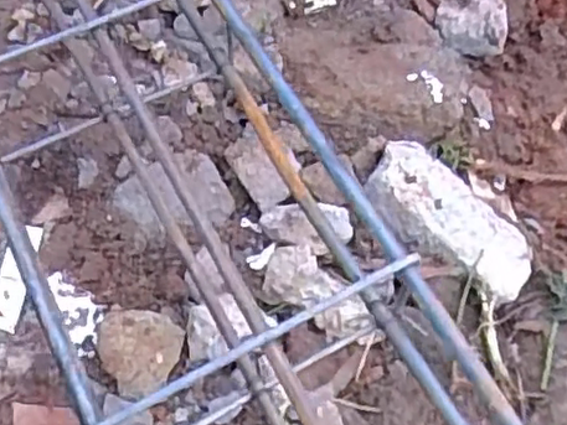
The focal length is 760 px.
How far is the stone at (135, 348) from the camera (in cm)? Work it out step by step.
Opposite edges: (137, 309), (137, 399)
Physical span ≈ 7.2 cm
Span in the image = 399 - 309 = 90 px
Distance = focal length × physical span / span in the image = 760 × 7.2 / 90 = 60.8 cm
